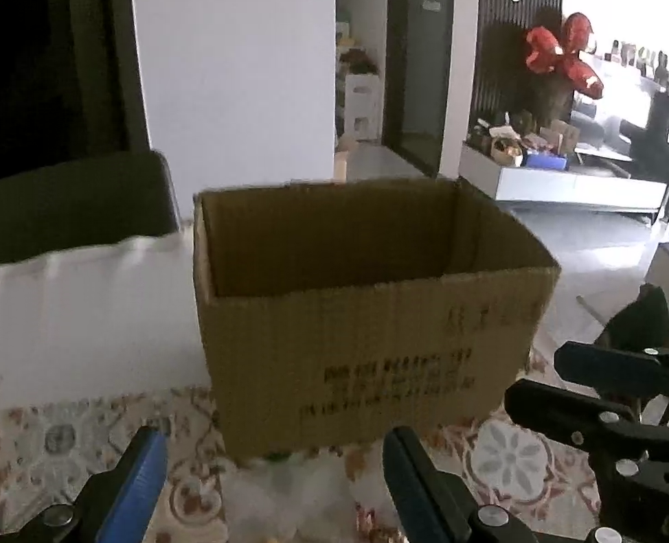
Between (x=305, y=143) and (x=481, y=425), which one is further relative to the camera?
(x=305, y=143)

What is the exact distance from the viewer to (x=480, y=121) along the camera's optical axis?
2278mm

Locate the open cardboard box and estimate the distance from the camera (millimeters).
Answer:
[369,360], 251 millimeters

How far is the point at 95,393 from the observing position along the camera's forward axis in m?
0.326

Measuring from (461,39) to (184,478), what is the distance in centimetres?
264.8

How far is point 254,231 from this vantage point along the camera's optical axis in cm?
34.1

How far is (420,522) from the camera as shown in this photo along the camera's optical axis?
8.1 centimetres

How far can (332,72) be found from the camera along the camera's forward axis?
1264 millimetres

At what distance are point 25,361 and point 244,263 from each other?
0.262m

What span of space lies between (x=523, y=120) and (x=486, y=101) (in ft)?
0.858

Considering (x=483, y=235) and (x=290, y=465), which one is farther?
(x=483, y=235)

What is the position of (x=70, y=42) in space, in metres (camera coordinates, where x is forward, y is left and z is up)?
(1.055, 0.827, 0.804)

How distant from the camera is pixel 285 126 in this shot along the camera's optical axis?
1.314 meters

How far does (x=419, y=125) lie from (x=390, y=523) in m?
3.179

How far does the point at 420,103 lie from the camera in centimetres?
301.2

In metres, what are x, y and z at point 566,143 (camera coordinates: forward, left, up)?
(2.271, -1.456, 0.829)

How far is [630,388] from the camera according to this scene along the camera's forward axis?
0.463 feet

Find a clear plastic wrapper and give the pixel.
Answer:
(287,491)

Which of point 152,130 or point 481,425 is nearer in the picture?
point 481,425
